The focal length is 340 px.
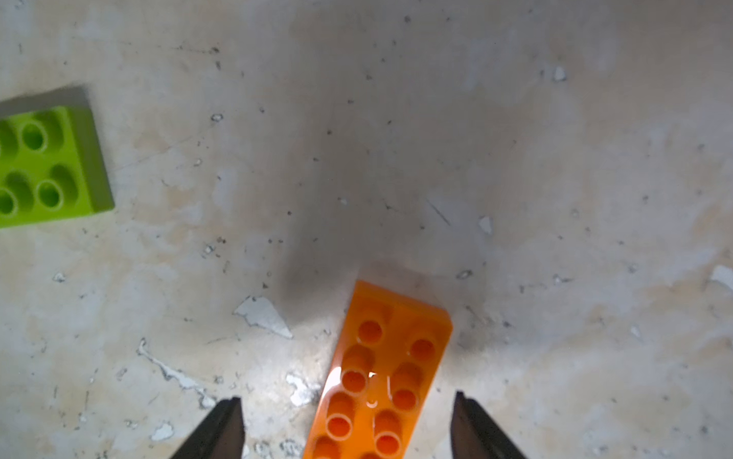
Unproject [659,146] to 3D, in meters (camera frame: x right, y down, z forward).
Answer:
(0.081, -0.022, 0.104)

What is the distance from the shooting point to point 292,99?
0.331 ft

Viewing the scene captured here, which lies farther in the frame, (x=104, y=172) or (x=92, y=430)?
(x=92, y=430)

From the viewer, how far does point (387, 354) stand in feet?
0.354

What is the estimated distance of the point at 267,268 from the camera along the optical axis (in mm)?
112

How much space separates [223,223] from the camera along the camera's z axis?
109 millimetres

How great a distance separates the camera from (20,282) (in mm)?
114

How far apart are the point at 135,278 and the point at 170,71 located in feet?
0.216

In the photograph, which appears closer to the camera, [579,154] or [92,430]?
[579,154]

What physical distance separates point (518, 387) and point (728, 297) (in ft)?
0.212

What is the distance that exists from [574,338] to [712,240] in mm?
45

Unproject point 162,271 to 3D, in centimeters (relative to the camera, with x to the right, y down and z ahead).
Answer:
(-7.0, 1.3, 11.2)

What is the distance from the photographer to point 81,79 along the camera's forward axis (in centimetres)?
9.9

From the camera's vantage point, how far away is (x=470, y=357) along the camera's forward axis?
0.119m

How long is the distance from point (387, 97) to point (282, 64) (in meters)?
0.032

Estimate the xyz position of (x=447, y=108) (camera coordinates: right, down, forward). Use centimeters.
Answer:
(2.3, -3.2, 10.2)

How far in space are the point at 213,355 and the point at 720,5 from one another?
0.575ft

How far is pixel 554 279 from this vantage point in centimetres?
11.3

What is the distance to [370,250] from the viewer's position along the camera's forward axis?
0.111 meters
